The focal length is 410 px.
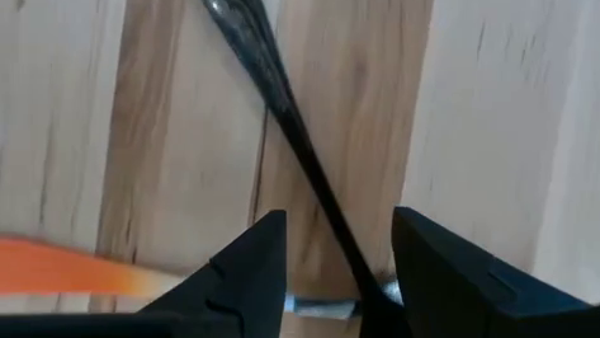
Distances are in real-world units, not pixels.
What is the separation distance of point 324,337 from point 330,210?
0.040 m

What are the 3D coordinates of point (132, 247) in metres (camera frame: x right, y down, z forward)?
(-0.050, 0.023, 0.124)

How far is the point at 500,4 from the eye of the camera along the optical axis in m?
0.118

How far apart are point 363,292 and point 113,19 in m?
0.109

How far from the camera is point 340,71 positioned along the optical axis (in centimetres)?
12.0

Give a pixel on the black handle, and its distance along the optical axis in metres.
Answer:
(268,66), 0.118 metres

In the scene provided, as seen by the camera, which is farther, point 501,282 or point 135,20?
point 135,20

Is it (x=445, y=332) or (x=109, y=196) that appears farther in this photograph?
(x=109, y=196)

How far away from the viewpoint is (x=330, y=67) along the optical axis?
0.119 meters

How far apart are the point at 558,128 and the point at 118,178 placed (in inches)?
5.19

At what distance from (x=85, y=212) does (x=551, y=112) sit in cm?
14.2

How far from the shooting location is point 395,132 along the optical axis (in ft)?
0.399

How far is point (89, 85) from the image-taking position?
119 millimetres

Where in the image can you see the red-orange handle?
[42, 270]

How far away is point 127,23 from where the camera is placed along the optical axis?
11.8cm

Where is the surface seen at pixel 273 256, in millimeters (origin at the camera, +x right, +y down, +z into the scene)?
(-5, 17, 81)

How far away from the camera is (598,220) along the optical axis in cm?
12.5

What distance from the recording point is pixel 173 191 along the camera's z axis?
4.83 inches

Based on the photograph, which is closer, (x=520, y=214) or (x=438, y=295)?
(x=438, y=295)
